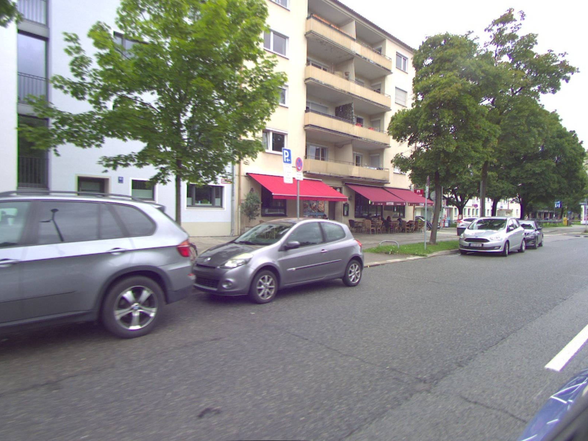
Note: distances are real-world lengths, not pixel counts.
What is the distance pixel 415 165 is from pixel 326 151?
9.20 metres

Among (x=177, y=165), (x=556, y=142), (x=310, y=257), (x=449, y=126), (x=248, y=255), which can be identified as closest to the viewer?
(x=248, y=255)

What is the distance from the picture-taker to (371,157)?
97.3 feet

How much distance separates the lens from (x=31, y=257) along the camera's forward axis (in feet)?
12.2

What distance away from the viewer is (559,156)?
1746 inches

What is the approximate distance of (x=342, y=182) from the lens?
986 inches

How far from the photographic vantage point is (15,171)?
14.7m

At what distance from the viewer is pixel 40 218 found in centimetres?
389

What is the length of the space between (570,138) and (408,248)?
43.2m

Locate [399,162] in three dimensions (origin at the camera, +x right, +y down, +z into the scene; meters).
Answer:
(5.35, -2.84, 18.93)

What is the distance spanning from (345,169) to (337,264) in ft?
57.4

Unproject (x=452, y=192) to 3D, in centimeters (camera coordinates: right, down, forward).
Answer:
(2282, -391, 5428)

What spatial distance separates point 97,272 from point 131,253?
443 millimetres

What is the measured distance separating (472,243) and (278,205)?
10101mm

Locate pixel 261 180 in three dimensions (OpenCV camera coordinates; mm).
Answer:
(-1677, -1951, 18587)

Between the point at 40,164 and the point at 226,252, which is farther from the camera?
the point at 40,164

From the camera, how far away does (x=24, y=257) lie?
3.70m

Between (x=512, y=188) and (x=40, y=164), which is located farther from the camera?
(x=512, y=188)

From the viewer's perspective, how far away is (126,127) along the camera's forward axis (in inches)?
270

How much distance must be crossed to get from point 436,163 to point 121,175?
1349 centimetres

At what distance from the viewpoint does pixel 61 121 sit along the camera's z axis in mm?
7581

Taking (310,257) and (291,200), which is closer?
(310,257)

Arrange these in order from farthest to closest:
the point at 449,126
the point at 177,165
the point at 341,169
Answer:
the point at 341,169
the point at 449,126
the point at 177,165
